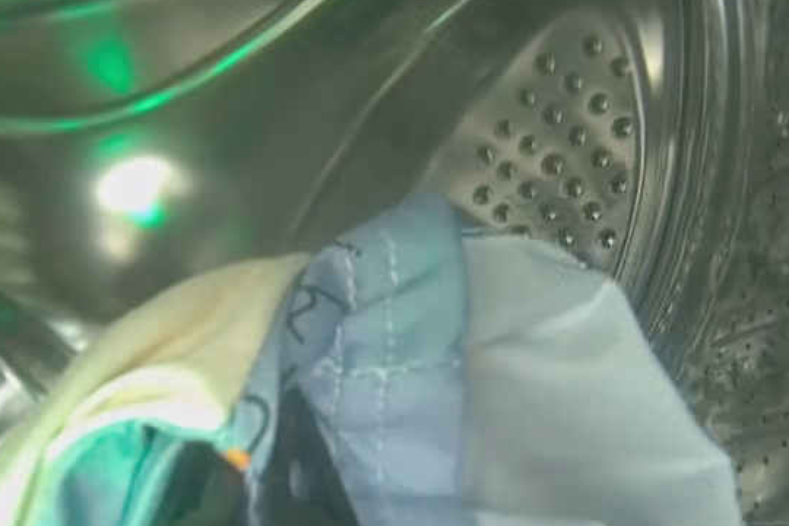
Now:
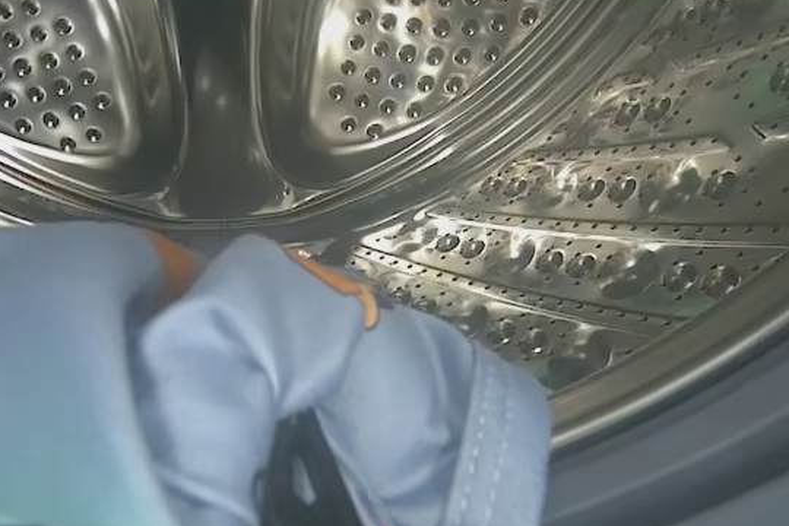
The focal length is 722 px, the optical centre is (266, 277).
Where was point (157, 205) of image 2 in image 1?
out of view
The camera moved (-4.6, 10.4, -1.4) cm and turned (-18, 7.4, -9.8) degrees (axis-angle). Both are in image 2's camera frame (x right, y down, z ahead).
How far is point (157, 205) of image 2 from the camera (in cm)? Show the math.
Same point in image 1: out of view, so can't triangulate
Depth ≈ 45.9 cm
